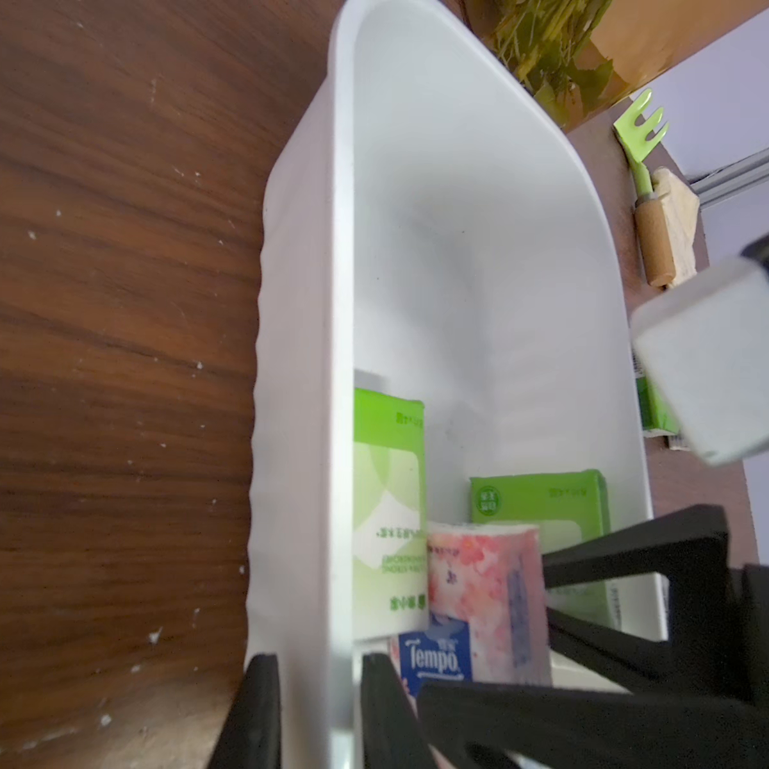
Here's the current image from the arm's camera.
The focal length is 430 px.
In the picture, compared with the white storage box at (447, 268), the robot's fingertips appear lower.
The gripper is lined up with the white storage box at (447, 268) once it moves 6 centimetres to the right and 5 centimetres up.
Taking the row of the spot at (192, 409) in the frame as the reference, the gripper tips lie below it.
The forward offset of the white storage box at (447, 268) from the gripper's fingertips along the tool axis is 17 centimetres.
